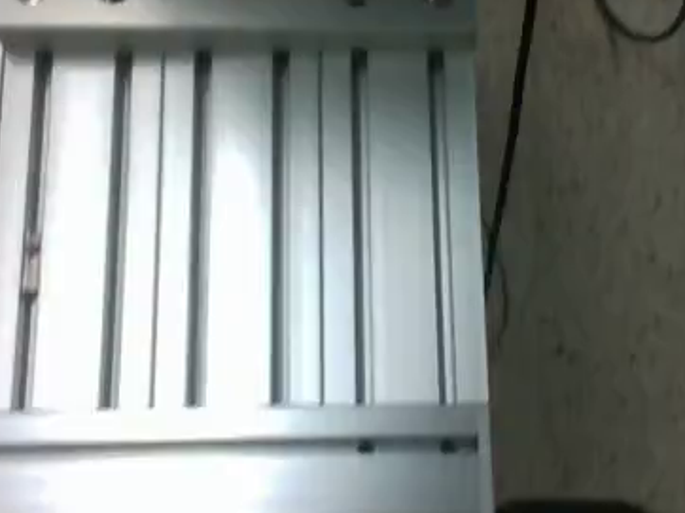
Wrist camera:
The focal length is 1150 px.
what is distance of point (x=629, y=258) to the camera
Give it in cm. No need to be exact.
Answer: 124 centimeters
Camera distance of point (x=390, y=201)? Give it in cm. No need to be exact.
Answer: 44 centimeters
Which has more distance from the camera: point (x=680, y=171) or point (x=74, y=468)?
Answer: point (x=680, y=171)
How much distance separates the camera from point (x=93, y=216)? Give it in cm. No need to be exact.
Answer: 44 centimeters
